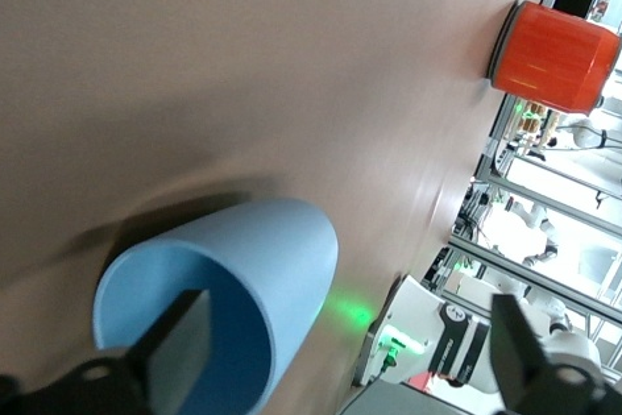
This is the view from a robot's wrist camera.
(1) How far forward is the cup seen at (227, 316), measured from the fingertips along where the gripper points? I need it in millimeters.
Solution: 71 mm
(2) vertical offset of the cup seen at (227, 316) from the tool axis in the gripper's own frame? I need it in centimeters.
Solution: down: 3.0 cm
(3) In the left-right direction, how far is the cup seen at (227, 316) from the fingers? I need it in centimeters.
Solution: left: 6.2 cm
